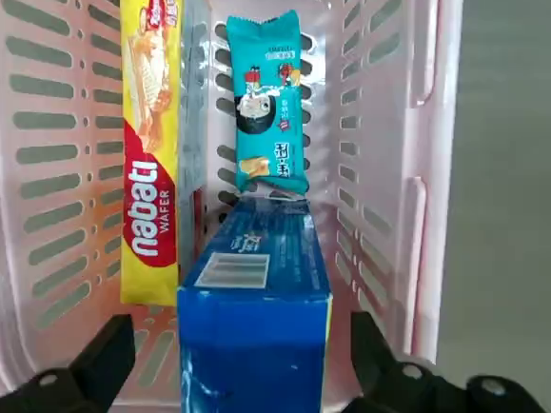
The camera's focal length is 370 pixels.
Robot self-check: advance 20 cm in gripper direction; still short of the teal packet located at (266, 113)? (yes/no)
=> No
Determine the left-right offset of the teal packet located at (266, 113) from the fingertips.
=> Right by 0.9 cm
How far does the yellow wafer packet located at (151, 147) sit to either side of the jaws?
=> Left by 5.3 cm
how much left or right till im lined up with the upright blue box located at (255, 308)
=> Right by 0.5 cm
